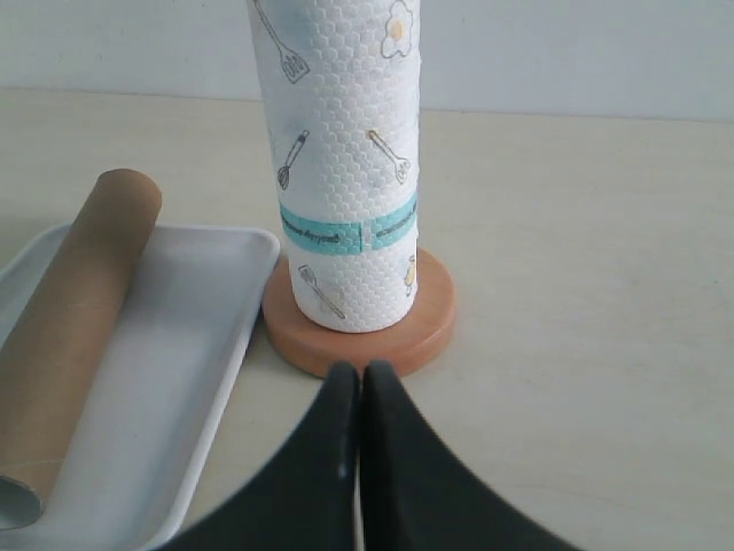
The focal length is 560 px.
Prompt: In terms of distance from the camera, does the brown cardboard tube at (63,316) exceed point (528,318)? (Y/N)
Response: N

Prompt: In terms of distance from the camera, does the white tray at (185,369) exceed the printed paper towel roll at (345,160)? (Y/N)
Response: Y

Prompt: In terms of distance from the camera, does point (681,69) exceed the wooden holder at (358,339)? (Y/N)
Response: Y

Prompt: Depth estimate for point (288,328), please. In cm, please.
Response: 34.4 centimeters

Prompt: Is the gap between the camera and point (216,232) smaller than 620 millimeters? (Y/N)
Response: Y

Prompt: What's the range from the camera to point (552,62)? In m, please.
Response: 0.606 meters

